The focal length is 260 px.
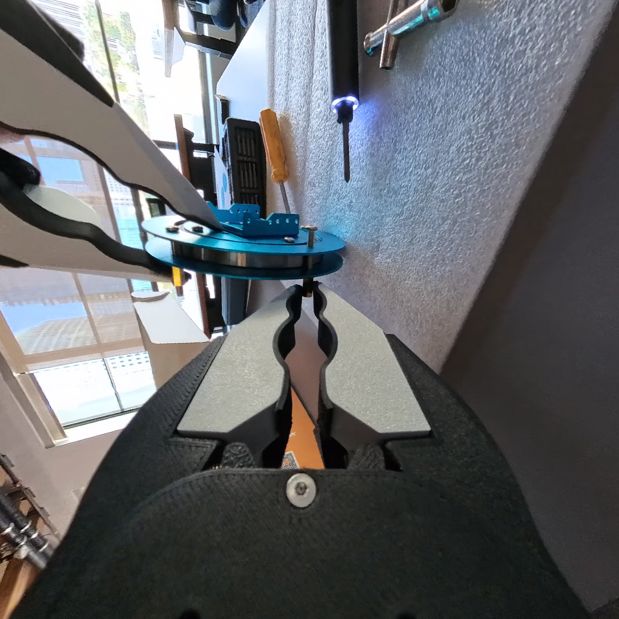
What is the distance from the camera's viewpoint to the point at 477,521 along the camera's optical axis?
0.151 ft

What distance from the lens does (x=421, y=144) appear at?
114 millimetres

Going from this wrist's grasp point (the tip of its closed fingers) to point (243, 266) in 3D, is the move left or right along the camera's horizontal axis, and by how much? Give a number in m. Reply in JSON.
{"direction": "left", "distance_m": 0.031}

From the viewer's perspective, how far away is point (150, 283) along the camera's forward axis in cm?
338.3

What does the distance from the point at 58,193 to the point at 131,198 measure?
11.623 feet

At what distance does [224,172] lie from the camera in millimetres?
515

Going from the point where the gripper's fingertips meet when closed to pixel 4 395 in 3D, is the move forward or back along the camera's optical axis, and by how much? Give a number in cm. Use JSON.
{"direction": "forward", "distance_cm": 282.2}

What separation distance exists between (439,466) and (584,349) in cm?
6.0

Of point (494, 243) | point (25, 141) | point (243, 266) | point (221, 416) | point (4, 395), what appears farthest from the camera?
point (4, 395)

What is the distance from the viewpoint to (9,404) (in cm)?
303.1

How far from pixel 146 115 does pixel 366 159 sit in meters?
3.61

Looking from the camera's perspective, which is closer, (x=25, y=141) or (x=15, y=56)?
(x=15, y=56)

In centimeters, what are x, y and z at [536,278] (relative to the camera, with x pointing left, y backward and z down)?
(-7.4, -8.5, -1.0)

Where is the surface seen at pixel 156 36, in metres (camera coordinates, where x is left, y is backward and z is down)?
(1.458, -2.481, -2.607)

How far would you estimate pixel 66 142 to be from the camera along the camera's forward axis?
96mm

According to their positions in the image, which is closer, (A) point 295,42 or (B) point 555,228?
(B) point 555,228

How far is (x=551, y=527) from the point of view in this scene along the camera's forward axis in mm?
90

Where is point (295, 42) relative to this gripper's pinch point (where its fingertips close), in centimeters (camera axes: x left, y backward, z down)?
(1.0, -4.9, -19.3)

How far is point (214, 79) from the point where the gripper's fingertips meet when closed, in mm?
3447

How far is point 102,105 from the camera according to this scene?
0.09 metres

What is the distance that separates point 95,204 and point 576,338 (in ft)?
12.47

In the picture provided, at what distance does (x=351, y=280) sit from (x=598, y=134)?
4.80 inches

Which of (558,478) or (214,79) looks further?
(214,79)

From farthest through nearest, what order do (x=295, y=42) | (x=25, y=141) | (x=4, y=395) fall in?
(x=4, y=395), (x=25, y=141), (x=295, y=42)

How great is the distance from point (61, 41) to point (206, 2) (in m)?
2.32

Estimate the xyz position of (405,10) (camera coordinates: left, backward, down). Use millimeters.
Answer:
(-38, -103, -119)

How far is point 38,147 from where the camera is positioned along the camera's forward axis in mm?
2414
